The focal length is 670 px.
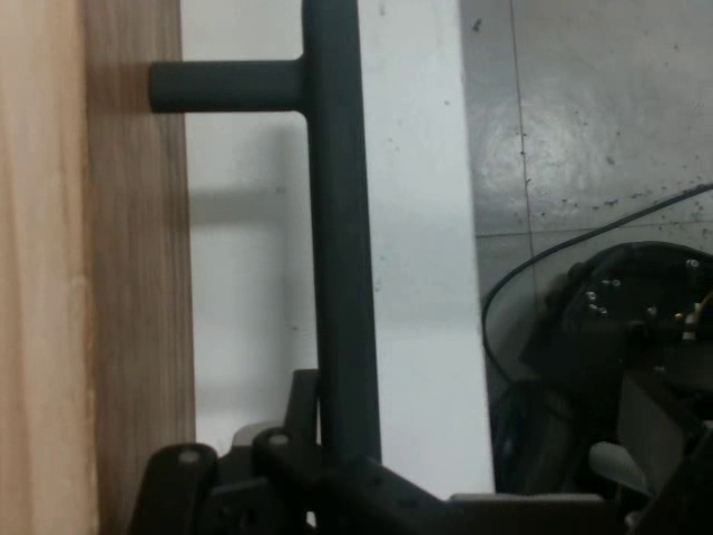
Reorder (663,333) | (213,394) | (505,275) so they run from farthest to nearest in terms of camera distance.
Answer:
(505,275) > (663,333) > (213,394)

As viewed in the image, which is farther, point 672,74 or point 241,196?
point 672,74

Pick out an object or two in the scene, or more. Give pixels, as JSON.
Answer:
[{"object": "black bar handle", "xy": [340, 223]}]

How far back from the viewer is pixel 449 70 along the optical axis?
0.843ft

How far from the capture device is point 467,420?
0.815ft

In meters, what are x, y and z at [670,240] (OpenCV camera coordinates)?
(0.391, -0.033, 0.849)

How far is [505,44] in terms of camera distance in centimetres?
85.4

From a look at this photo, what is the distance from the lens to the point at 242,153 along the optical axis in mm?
249

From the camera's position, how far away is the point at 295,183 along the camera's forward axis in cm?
25.0

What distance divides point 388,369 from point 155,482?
142mm

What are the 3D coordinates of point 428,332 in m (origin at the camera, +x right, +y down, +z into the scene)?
(0.026, 0.025, 0.250)

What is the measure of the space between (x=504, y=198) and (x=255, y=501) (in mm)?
758

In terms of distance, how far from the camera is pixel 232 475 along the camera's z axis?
127mm

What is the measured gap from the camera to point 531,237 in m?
0.837

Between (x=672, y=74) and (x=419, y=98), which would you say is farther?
(x=672, y=74)

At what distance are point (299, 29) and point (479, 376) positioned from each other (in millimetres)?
146

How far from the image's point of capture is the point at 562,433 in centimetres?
65.6

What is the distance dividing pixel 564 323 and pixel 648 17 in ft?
1.538
